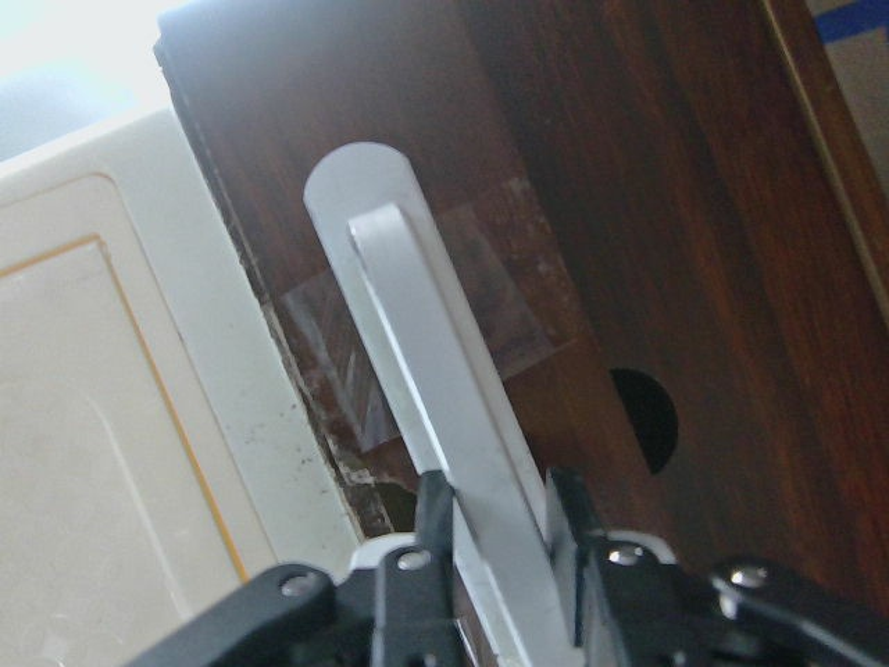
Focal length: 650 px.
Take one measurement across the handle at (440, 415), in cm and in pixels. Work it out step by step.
Real size ≈ 2.8 cm
Endpoints: (401, 432), (503, 389)
Size in the image = sqrt((503 - 401)^2 + (432 - 389)^2) = 111 px
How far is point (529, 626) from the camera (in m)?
0.147
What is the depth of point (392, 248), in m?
0.150
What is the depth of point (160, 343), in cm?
21.3
